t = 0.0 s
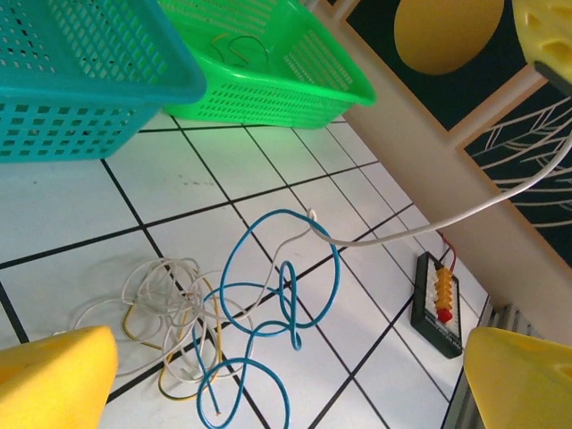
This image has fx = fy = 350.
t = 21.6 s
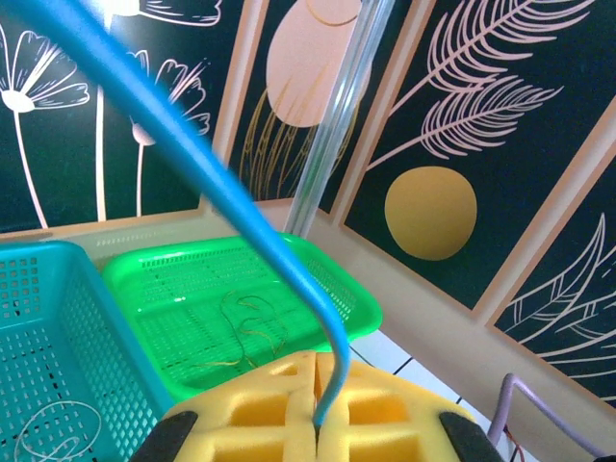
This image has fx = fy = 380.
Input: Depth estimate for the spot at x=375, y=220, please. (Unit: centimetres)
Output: 78.0
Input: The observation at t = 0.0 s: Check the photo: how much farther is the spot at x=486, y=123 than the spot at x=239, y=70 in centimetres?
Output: 28.4
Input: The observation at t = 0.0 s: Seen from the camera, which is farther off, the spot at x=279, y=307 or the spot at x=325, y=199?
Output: spot at x=325, y=199
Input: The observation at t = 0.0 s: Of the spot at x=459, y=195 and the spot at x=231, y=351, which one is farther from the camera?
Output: spot at x=459, y=195
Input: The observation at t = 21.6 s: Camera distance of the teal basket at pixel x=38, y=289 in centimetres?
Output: 48.4
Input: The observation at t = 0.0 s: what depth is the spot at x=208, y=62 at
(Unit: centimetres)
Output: 30.1
